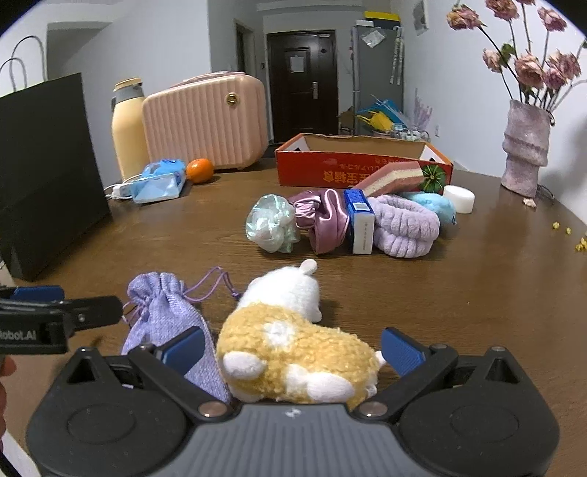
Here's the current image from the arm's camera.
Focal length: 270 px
Check which of the spot at pixel <421, 385> and the spot at pixel <382, 102> is farther from the camera.
=> The spot at pixel <382, 102>.
Can you estimate how far the spot at pixel <152, 106> is from the spot at pixel <382, 102>? A rough figure will do. Spell it out.
=> Two thousand four hundred millimetres.
what depth is the spot at pixel <444, 179> at
A rough figure will do. Spell it out.
=> Four hundred twenty millimetres.
The spot at pixel <274, 185> is less than 710 millimetres from camera, true? Return a boolean.
=> True
Figure out whether the spot at pixel <152, 106> or the spot at pixel <309, 309> is nearer the camera.
=> The spot at pixel <309, 309>.
What is the true 3D distance from the spot at pixel <274, 185> to the spot at pixel <109, 319>? A rough figure will do. Spell it out.
=> Four hundred twenty-seven millimetres.
Not the pixel distance, the real one: how far is the spot at pixel <444, 179> from the spot at pixel <421, 385>? A rough figure will do. Spell it out.
=> Four hundred sixty-four millimetres.
